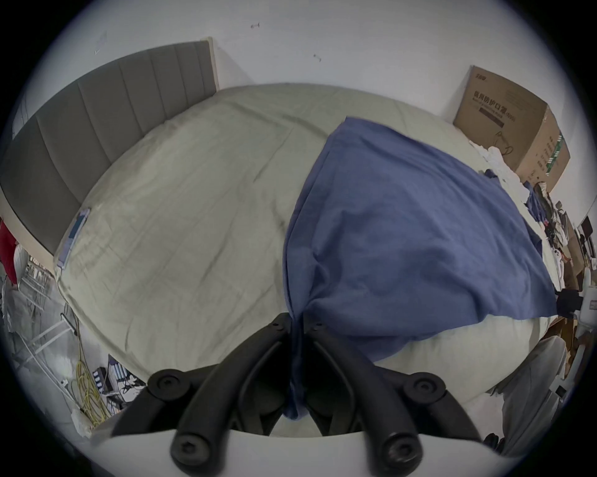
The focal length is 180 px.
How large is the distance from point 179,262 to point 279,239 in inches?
4.10

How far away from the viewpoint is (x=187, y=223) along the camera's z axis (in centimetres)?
17.8

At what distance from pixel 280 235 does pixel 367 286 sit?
0.092m

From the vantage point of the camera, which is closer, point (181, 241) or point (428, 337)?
point (428, 337)

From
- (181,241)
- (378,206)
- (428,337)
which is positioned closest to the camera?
(428,337)

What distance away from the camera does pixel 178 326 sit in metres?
0.116

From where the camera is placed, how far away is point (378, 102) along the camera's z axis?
55.3 centimetres

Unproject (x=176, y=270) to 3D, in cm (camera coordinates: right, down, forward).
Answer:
(-11.9, 3.1, 14.5)

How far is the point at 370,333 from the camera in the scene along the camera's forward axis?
0.374 feet

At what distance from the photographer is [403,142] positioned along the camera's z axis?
29.2 centimetres

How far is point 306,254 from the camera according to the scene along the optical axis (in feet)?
0.489

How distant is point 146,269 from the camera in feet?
0.472

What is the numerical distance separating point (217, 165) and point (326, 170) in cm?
16.6

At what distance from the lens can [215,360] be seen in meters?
0.106

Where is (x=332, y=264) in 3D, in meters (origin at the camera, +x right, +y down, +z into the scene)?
(0.028, 0.022, 0.147)

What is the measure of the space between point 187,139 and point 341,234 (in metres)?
0.398

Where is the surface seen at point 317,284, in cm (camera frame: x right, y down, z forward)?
(1.5, 3.5, 13.5)

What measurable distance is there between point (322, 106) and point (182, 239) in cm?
50.5

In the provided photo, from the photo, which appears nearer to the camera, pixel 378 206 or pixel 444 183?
pixel 378 206

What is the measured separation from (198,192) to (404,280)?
258 mm

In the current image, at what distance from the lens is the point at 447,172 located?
243 millimetres

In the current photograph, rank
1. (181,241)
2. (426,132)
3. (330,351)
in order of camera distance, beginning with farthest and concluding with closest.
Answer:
1. (426,132)
2. (181,241)
3. (330,351)

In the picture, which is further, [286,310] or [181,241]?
[181,241]
